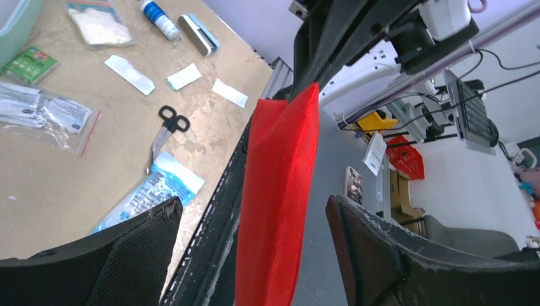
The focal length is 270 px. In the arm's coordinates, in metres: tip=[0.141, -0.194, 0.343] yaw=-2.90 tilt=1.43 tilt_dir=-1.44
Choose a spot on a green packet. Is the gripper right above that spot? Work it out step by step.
Green packet: at (34, 64)
Where the gripper would land: (112, 274)
Offset right in the image: about -0.183 m
Offset up in the image: about 0.259 m
Image right, in the arm's axes = (cos(yaw), sin(yaw)) = (cos(-2.90), sin(-2.90)) = (-0.971, -0.239)
Image up, in the arm's axes = (-sin(yaw), cos(yaw)) = (0.239, -0.971)
Move = offset right * image right + offset up * image up = -0.183 * (-0.971, -0.239) + 0.259 * (0.239, -0.971) = (0.240, -0.208) m
New position = tip + move = (0.141, -0.194) + (0.240, -0.208) = (0.381, -0.402) m
Length of the move = sqrt(0.240^2 + (-0.208)^2) = 0.318 m
Lined up (within 0.02 m)? 0.318 >= 0.02, so no
